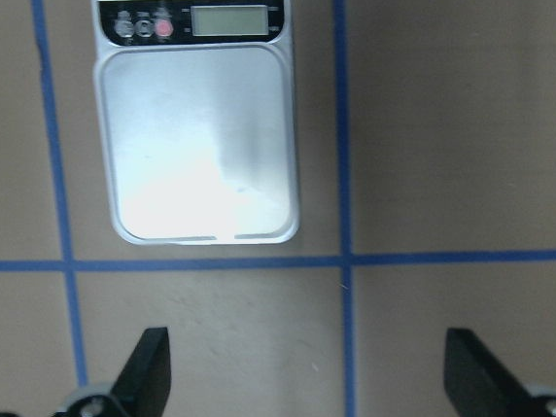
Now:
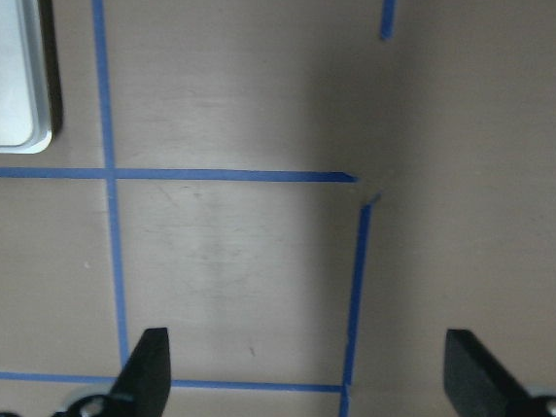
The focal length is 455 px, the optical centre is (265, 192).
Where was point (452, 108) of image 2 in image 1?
out of view
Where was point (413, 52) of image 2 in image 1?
out of view
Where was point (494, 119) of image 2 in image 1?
out of view
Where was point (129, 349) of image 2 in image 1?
out of view
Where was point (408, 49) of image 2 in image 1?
out of view
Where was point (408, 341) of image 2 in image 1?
out of view
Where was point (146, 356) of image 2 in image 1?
on the gripper
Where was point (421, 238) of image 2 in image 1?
out of view
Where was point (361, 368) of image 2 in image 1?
out of view
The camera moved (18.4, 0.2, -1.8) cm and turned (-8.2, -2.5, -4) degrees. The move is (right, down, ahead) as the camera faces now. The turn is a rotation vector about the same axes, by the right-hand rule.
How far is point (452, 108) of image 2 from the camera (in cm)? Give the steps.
In image 1: out of view, so can't triangulate
Depth ~ 38.9 cm
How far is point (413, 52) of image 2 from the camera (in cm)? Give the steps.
In image 1: out of view, so can't triangulate
Depth ~ 37.5 cm
